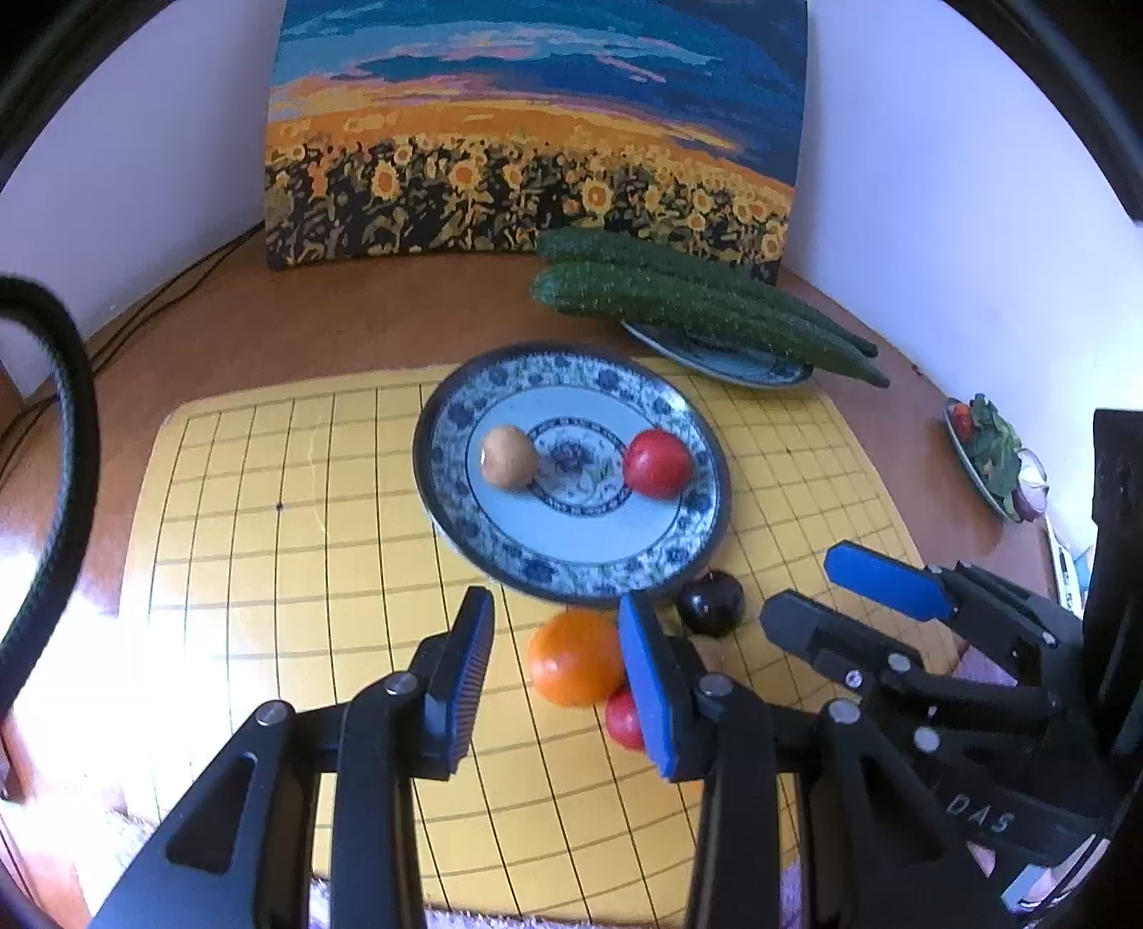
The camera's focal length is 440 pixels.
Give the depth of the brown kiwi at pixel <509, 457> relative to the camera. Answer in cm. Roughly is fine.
18cm, roughly.
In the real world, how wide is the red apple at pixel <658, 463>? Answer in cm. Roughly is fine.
Best guess: 3cm.
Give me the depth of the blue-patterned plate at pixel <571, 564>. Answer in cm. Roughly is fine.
The camera is 18cm from the blue-patterned plate at pixel <571, 564>.
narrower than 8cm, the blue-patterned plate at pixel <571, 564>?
No
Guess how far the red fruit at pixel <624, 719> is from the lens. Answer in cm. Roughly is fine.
Its depth is about 13cm.
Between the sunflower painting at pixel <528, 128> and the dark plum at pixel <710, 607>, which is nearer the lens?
It's the dark plum.
